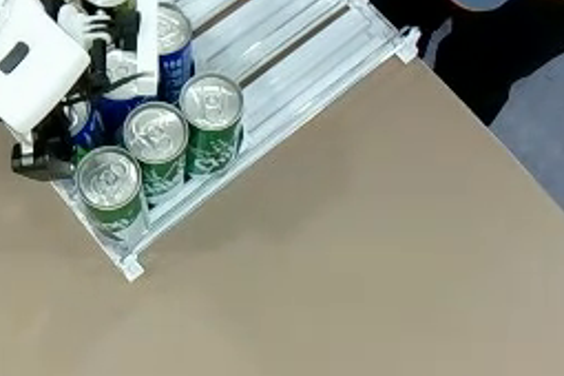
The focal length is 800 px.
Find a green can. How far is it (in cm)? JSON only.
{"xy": [107, 175], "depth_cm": 61.6}
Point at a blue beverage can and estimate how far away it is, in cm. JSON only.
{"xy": [87, 127], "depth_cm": 64.8}
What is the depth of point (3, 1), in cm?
45.8
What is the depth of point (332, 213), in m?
0.75
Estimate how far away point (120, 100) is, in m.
0.66
